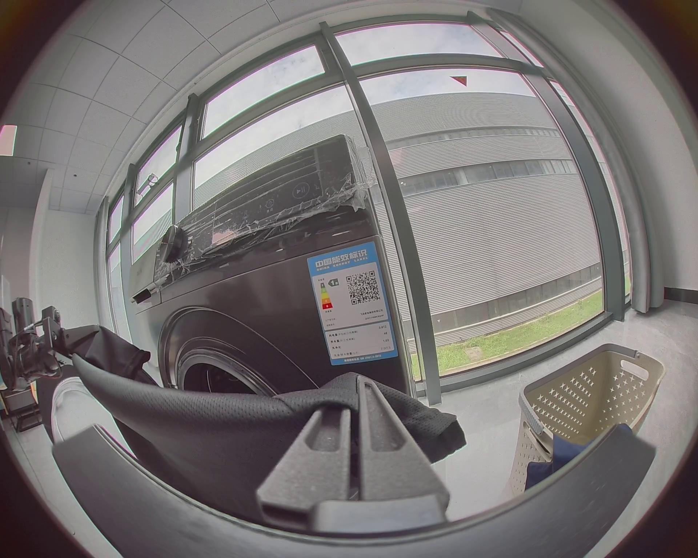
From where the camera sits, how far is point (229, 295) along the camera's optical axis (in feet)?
0.676

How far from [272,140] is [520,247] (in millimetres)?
1648

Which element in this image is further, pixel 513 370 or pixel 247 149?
pixel 247 149

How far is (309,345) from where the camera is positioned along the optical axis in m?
0.186

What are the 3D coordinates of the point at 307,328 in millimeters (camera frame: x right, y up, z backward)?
(-43, -51, -186)

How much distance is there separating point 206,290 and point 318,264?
0.167 metres

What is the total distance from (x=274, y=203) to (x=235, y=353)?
0.200 m

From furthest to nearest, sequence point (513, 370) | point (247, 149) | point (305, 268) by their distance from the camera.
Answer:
point (247, 149), point (513, 370), point (305, 268)

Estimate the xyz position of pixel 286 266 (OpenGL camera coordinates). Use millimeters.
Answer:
(-64, 12, -185)

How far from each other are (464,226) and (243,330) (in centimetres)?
100.2

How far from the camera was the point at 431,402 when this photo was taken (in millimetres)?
773

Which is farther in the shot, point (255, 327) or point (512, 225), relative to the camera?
point (512, 225)

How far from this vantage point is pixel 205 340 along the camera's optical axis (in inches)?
9.39

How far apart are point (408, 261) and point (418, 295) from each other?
6.05 inches

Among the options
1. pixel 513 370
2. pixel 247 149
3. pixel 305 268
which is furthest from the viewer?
pixel 247 149

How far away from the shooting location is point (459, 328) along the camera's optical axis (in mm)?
896

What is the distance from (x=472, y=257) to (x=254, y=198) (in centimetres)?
97.5

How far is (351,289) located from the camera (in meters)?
0.173

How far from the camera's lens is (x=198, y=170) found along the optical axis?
1189mm

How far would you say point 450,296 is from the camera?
880 millimetres

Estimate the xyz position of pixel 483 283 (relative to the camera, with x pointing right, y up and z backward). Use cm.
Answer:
(69.2, -2.4, -84.7)

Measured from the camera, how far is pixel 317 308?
181 millimetres

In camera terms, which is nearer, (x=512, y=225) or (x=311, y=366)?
(x=311, y=366)
